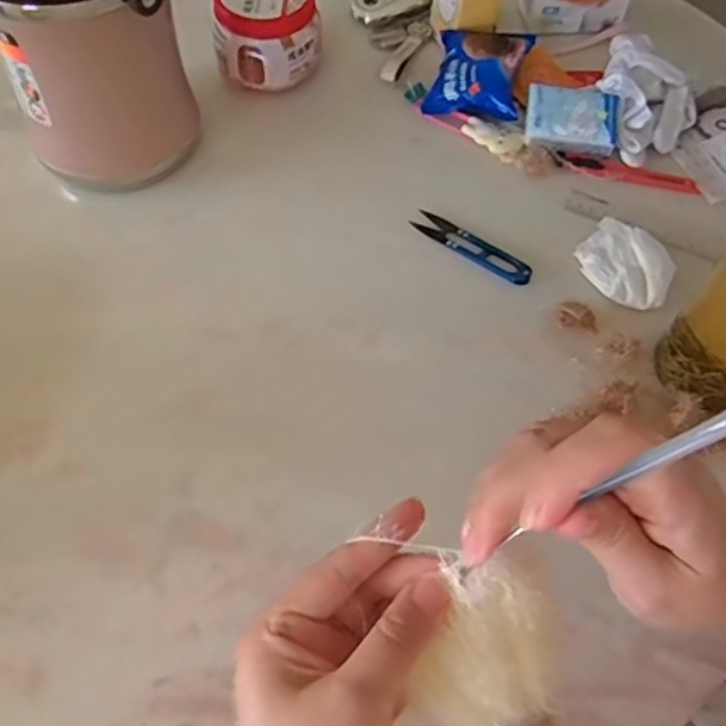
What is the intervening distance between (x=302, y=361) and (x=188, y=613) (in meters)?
0.17

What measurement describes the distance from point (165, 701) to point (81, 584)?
0.08 metres

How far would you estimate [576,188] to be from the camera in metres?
0.58

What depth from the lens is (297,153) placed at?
1.957 feet

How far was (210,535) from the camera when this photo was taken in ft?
1.42

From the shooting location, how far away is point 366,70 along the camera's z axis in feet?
2.11

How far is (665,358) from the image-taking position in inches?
19.08

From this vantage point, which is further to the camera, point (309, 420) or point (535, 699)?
point (309, 420)

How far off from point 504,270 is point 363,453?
18.1 centimetres

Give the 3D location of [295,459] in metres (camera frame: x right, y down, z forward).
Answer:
(-0.043, 0.061, 0.457)

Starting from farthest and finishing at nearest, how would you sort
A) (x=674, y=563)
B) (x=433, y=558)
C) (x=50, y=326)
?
(x=50, y=326)
(x=433, y=558)
(x=674, y=563)

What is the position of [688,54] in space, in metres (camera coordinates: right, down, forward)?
(0.346, -0.328, 0.746)

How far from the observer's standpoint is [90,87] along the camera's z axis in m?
0.48

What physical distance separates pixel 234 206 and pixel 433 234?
0.16m

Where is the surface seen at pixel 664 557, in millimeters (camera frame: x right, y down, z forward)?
(107, 68, 261)

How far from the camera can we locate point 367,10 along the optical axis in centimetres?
67.8

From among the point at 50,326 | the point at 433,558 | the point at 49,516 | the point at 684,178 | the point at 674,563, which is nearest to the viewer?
the point at 674,563

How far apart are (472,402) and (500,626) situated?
0.689ft

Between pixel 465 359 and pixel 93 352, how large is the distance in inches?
10.07

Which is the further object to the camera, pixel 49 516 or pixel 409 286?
pixel 409 286

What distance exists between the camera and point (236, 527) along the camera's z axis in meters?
0.44

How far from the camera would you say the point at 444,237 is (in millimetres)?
549

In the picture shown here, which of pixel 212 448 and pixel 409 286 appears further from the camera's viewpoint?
pixel 409 286
